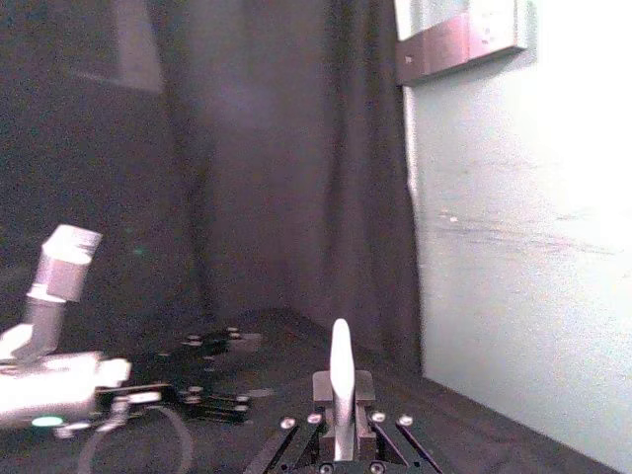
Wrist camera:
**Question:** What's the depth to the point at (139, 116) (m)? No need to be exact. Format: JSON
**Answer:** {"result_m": 0.71}

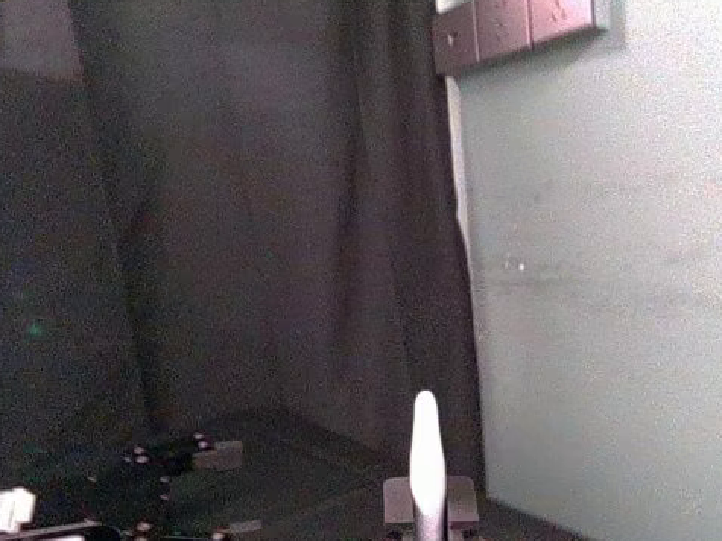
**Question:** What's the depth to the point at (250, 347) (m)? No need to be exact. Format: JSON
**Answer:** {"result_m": 0.87}

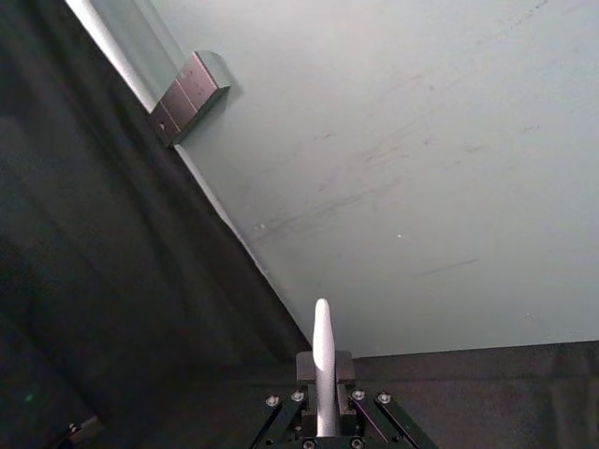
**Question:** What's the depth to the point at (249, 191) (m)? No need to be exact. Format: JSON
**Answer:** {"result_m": 0.88}

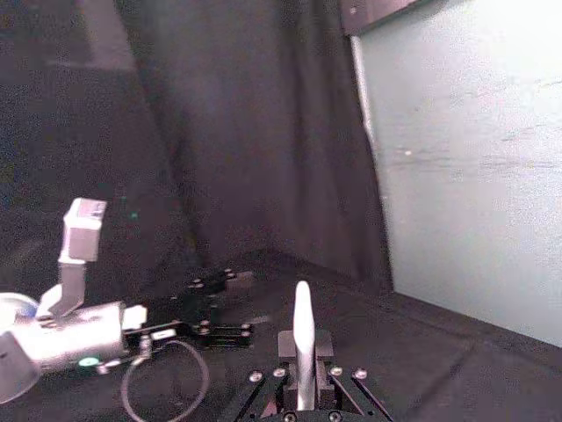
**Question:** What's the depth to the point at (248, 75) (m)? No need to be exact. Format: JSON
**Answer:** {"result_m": 0.80}

